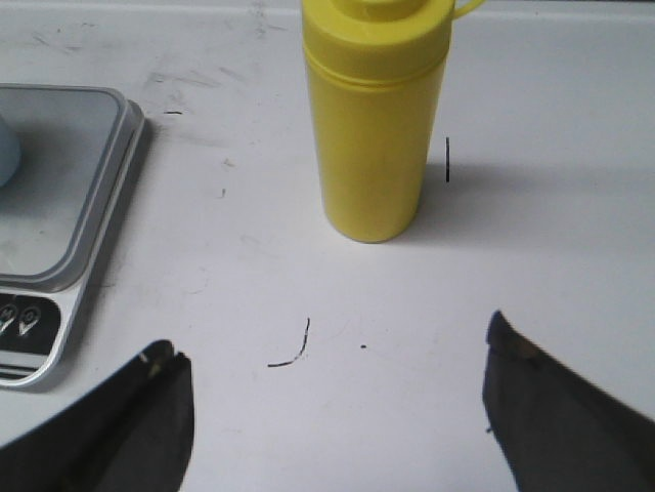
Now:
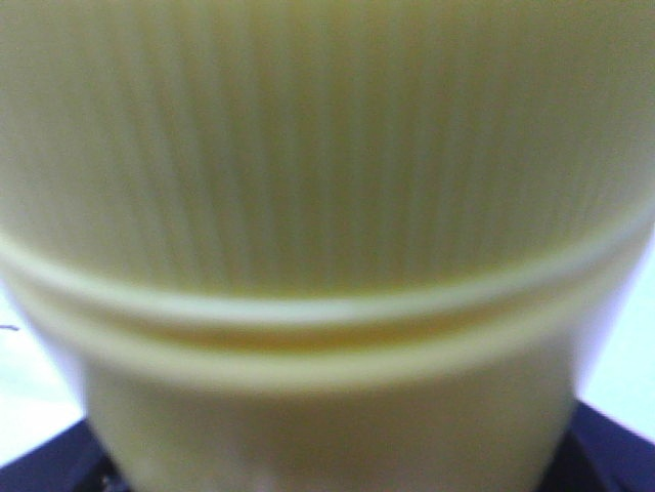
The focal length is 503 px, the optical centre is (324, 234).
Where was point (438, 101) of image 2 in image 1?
out of view
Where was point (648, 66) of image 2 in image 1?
out of view
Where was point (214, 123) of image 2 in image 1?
out of view
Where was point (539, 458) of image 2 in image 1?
on the gripper
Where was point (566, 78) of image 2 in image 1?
out of view
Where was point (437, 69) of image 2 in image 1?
out of view
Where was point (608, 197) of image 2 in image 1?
out of view
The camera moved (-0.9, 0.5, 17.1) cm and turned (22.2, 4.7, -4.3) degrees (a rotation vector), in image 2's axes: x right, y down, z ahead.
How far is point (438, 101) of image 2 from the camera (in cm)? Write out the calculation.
Match in image 1: out of view, so can't triangulate
Estimated depth ≈ 11.6 cm
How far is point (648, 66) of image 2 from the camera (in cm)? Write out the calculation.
Match in image 1: out of view, so can't triangulate
Estimated depth ≈ 14.0 cm
